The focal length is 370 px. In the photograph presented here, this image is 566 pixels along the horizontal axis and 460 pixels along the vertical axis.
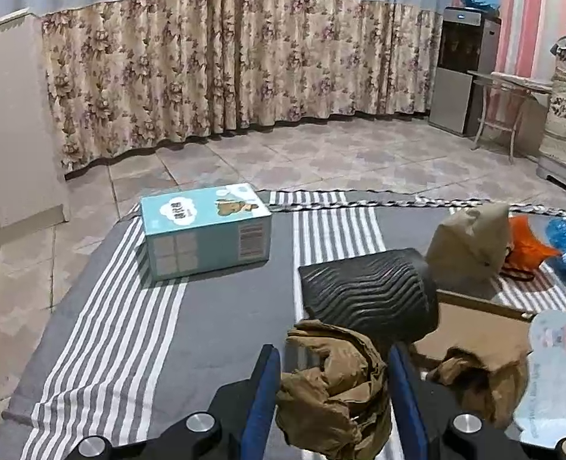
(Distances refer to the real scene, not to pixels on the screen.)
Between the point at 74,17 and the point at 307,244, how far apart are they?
2010mm

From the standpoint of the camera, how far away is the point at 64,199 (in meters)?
1.438

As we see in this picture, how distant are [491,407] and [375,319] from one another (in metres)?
0.084

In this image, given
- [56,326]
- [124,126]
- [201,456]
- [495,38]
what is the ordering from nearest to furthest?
[201,456] < [56,326] < [124,126] < [495,38]

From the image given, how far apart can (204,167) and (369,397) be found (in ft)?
6.026

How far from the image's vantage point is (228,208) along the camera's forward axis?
0.315 meters

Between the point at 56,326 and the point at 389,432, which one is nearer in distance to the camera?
the point at 389,432

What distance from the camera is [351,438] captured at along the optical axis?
9.7cm

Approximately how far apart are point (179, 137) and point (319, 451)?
2242mm

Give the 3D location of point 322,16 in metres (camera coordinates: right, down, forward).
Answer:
(0.215, -1.446, 2.187)

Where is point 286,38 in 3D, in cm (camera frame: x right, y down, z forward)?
(-1.3, -124.7, 217.2)

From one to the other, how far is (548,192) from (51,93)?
2.787 meters

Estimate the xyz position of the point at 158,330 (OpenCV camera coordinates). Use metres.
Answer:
(-0.091, 0.069, 0.247)

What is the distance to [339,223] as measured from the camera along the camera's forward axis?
37.9 centimetres

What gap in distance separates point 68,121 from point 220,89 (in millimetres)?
924

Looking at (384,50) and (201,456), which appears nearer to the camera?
(201,456)

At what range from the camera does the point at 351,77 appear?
2.515m

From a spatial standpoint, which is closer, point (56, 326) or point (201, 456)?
point (201, 456)

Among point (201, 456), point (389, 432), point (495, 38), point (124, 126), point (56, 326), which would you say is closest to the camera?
point (201, 456)

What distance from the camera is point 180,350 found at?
232 mm

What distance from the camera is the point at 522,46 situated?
2.103 meters

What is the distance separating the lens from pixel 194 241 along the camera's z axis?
0.290 m

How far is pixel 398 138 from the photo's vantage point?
2.345 meters
